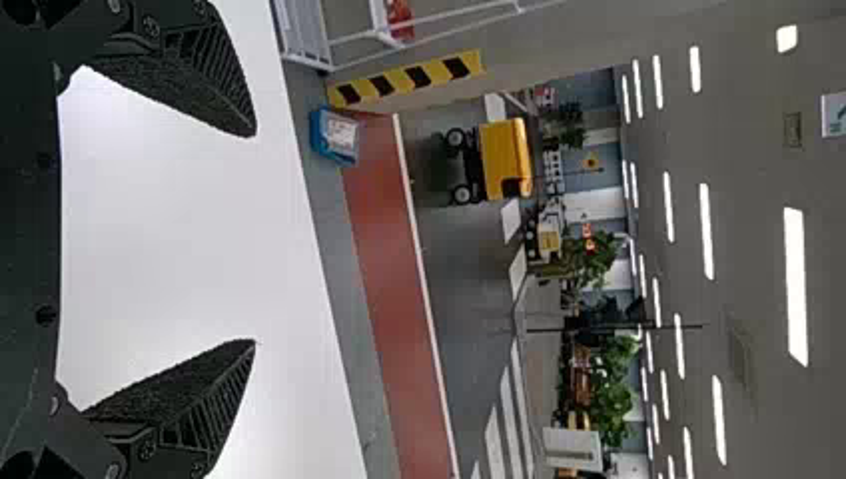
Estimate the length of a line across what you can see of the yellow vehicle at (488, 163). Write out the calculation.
Actual size: about 68.1 cm
Edges: (484, 124), (493, 198)
Size in the image = sqrt((493 - 484)^2 + (198 - 124)^2) = 75 px
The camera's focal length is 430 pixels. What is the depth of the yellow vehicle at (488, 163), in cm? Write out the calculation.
Distance = focal length * actual size / size in the image = 430 * 68.1 / 75 = 390.4 cm
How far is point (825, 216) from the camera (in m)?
2.921
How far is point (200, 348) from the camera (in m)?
0.411
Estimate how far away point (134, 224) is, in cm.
36.1
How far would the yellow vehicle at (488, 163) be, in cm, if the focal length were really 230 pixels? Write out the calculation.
Distance = focal length * actual size / size in the image = 230 * 68.1 / 75 = 208.8 cm
